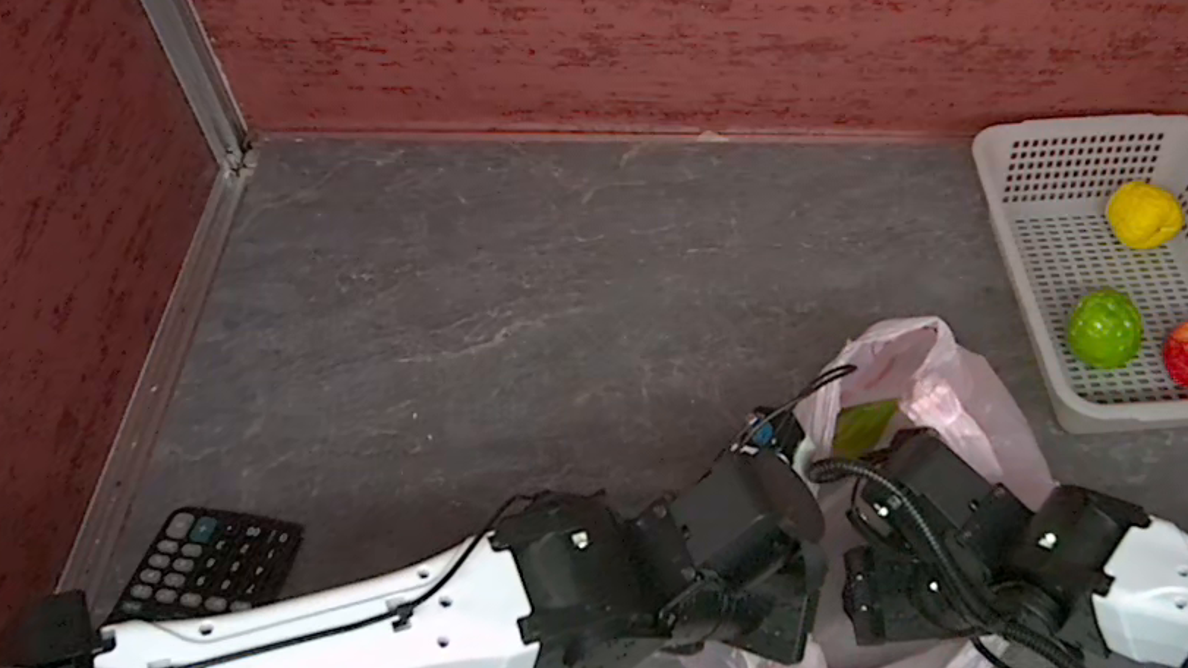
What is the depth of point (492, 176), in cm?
121.3
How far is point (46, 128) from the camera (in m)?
0.932
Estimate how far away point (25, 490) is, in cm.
90.2
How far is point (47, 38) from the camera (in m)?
0.931
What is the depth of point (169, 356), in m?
1.090
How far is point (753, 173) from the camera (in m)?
1.211
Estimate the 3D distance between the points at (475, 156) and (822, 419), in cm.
63.3
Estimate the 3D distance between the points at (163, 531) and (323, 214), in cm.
38.6
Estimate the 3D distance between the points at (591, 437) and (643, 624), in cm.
46.4
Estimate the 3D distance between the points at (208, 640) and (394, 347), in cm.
62.3
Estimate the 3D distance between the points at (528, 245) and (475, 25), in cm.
24.5
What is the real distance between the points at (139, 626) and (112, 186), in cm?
71.2
